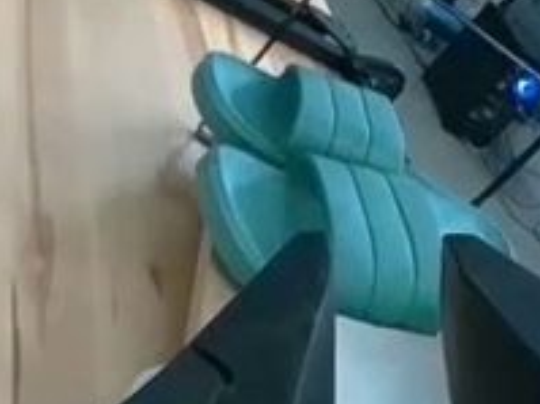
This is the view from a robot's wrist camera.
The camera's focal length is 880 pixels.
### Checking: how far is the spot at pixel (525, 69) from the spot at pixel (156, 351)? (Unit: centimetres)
354.6

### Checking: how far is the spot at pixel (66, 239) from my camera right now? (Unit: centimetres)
47.4

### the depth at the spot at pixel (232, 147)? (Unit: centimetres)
48.4

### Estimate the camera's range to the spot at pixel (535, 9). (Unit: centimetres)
409.5

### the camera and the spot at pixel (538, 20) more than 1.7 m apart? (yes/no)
Yes

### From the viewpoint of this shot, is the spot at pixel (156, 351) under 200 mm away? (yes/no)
No

